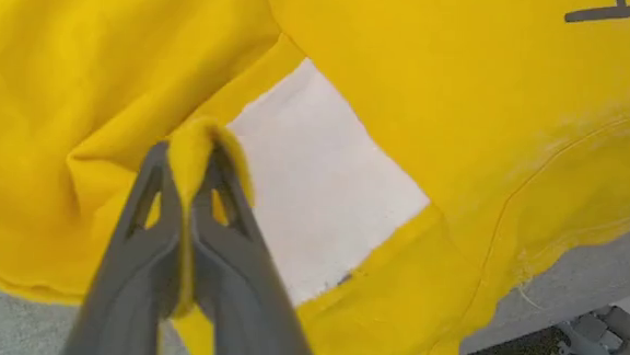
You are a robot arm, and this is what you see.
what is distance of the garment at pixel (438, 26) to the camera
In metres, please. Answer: ~0.178 metres.
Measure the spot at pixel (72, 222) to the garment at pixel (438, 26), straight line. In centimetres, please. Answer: ~12.7 centimetres.
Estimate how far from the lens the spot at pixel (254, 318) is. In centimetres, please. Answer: ~6.9 centimetres.
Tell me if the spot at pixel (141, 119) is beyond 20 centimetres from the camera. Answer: No.
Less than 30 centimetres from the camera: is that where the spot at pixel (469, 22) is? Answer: Yes.
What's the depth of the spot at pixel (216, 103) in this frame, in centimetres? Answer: ~14.1 centimetres.
